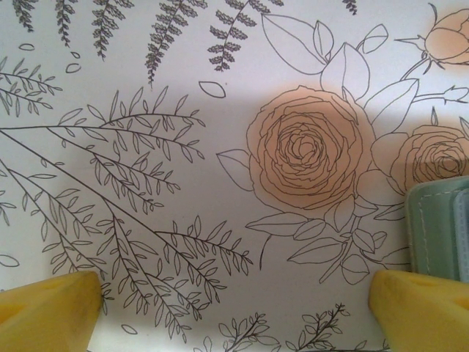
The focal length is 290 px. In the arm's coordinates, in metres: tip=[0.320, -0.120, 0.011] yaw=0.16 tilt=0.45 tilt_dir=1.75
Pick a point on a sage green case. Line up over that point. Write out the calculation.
Sage green case: at (430, 199)
Spot straight below the gripper: (242, 281)
Gap right in the image ≈ 0.055 m
Gap up in the image ≈ 0.027 m
Image right, in the arm's axes = (cos(yaw), sin(yaw)) = (cos(0.16), sin(0.16)) = (0.987, 0.159)
Image up, in the arm's axes = (-sin(yaw), cos(yaw)) = (-0.159, 0.987)
Move = gap right × image right + gap up × image up = 0.055 × (0.987, 0.159) + 0.027 × (-0.159, 0.987) = (0.050, 0.035) m
New position = tip + move = (0.320, -0.120) + (0.050, 0.035) = (0.370, -0.085) m
Distance to move = √(0.050² + 0.035²) = 0.061 m
Lined up already (within 0.02 m)? 0.061 ≥ 0.02, so no
